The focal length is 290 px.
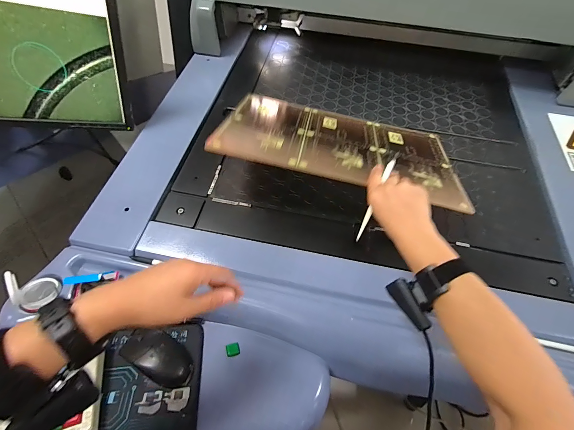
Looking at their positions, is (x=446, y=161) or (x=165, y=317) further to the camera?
(x=446, y=161)

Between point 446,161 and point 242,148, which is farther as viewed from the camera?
point 446,161

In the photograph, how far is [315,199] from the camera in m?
0.59

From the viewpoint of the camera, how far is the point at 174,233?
0.53 metres

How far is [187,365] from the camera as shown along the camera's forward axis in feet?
1.42

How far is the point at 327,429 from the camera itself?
103.2 centimetres

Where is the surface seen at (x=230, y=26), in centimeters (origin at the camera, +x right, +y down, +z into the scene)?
(-17.4, -58.4, 88.6)

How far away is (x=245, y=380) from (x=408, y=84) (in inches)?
31.97

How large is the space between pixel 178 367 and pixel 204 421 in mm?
82

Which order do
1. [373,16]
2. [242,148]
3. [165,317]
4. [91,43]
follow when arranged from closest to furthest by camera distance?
[165,317], [242,148], [91,43], [373,16]

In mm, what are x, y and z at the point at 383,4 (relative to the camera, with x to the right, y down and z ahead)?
(286, -627, 853)

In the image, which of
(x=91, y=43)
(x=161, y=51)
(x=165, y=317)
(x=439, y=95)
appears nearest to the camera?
(x=165, y=317)

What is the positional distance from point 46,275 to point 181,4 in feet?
3.44

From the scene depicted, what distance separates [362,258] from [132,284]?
37.0cm

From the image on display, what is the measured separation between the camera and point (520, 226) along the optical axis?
0.55 meters

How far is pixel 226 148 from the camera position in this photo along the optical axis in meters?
0.48

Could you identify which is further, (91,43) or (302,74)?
(302,74)

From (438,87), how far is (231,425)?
89.5cm

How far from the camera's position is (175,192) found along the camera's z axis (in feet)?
1.92

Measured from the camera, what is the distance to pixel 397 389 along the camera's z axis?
1.459ft

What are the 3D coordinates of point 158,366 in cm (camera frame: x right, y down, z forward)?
(-19.0, 22.3, 42.3)

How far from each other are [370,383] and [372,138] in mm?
468

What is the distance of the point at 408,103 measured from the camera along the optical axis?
2.456ft
